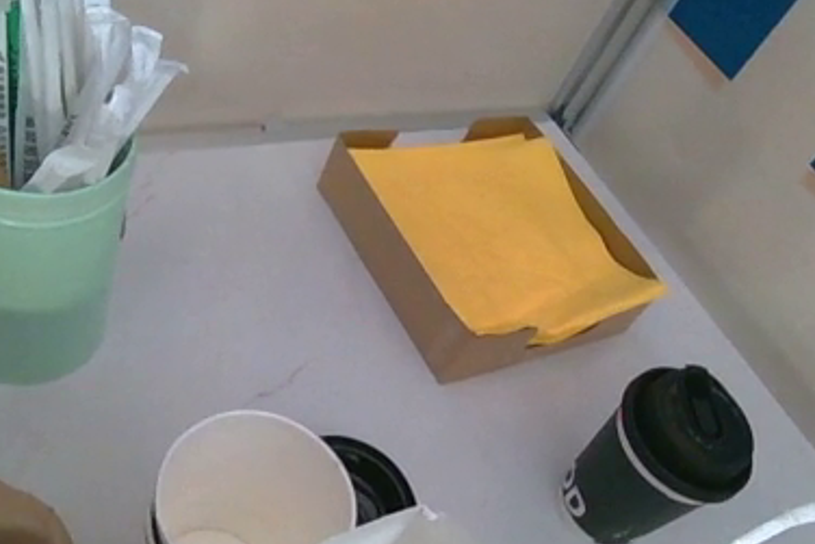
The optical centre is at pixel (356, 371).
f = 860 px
Q1. Estimate where the black lid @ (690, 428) is relative to the camera in 3D, returning x, y, z in mm with axes x right, y up, z backward.
A1. (196, -33, -499)

